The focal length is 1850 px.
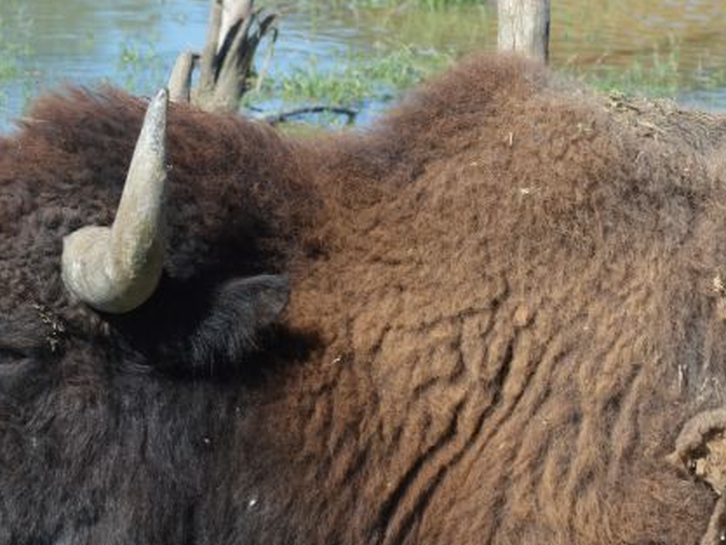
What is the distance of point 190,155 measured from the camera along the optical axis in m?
4.80

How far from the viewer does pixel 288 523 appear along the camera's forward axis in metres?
4.77

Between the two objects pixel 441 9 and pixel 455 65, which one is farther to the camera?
pixel 441 9

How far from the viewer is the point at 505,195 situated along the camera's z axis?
486 centimetres

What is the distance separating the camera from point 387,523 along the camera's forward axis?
4.79 metres

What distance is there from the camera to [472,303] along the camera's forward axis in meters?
4.75

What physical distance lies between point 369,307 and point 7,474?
1.01 metres

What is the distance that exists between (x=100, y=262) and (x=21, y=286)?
1.10 ft

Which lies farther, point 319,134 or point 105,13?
point 105,13

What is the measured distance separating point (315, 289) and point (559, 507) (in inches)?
32.9

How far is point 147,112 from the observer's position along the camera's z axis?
15.2 feet

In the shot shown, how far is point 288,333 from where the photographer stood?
4.74 meters

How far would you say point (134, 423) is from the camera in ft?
15.6

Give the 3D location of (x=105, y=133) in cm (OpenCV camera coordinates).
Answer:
(-66, -36, 489)

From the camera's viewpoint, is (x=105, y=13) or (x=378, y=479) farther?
(x=105, y=13)

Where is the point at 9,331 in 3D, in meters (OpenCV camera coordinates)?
(-0.87, 0.15, 4.68)

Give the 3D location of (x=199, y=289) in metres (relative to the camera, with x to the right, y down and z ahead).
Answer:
(-0.40, 0.04, 4.65)

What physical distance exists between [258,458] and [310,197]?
0.70 metres

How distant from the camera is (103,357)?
472 cm

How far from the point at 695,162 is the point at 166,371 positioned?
152 centimetres

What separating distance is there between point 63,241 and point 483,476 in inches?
47.3
